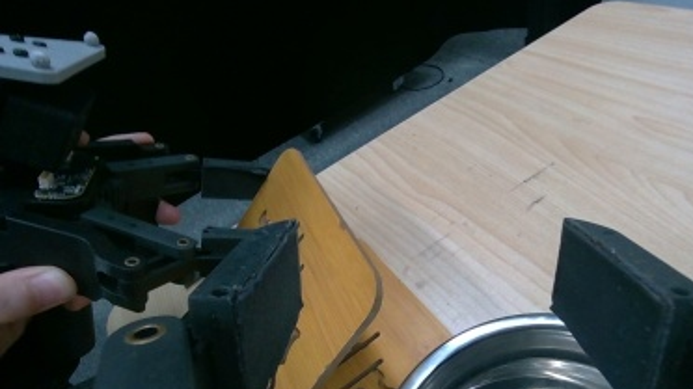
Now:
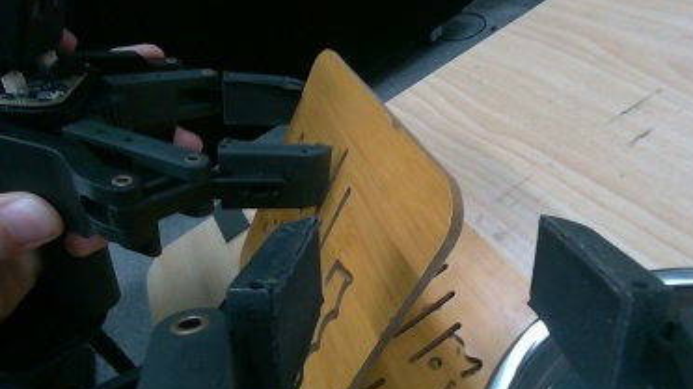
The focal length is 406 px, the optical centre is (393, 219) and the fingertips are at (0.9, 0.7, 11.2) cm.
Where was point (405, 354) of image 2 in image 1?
[337, 386]
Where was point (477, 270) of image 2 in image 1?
[399, 314]
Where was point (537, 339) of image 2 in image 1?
[438, 360]
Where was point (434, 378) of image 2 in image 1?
out of view
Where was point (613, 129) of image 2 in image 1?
[516, 194]
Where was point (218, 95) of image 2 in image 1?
[198, 176]
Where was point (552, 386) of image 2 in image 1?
out of view
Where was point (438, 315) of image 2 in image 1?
[365, 352]
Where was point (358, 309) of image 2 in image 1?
[302, 357]
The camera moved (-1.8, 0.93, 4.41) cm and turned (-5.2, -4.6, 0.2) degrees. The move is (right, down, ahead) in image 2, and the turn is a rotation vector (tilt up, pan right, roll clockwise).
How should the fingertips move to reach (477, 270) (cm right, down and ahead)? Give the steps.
In image 1: (399, 314)
Lens distortion: small
Corrected for the turn = (399, 314) rotated by (5.2, 4.6, -0.2) degrees = (432, 276)
Disparity in x = 432 - 477 = -45 px
Pixels from centre = 432 - 393 = 39 px
Depth = (focal length · move right - pixels from centre · move ahead) / disparity = (406 · (-1.8) - 39 · 4.41) / (-45) = (-730.8 - 171.99) / (-45) = -902.79 / (-45) = 20.1 cm
Right of the camera = (x - centre x) · depth / focal length = (477 - 393) · 20.1 / 406 = 4.2 cm
Down from the camera = (y - centre y) · depth / focal length = (270 - 219) · 20.1 / 406 = 2.5 cm
Offset = (right, down, depth) - fingertips = (4.2, 2.5, 20.1) - (0.9, 0.7, 11.2) = (3.3, 1.8, 8.9) cm
Would the fingertips close on that exact spot? no
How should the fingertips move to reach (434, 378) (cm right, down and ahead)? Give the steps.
In image 1: out of view, so can't triangulate
Depth ≈ 17.0 cm
Right of the camera = (x - centre x) · depth / focal length = (434 - 393) · 17.0 / 406 = 1.7 cm
Down from the camera = (y - centre y) · depth / focal length = (378 - 219) · 17.0 / 406 = 6.7 cm
Offset = (right, down, depth) - fingertips = (1.7, 6.7, 17.0) - (0.9, 0.7, 11.2) = (0.8, 6.0, 5.8) cm
Would the fingertips close on that exact spot? no
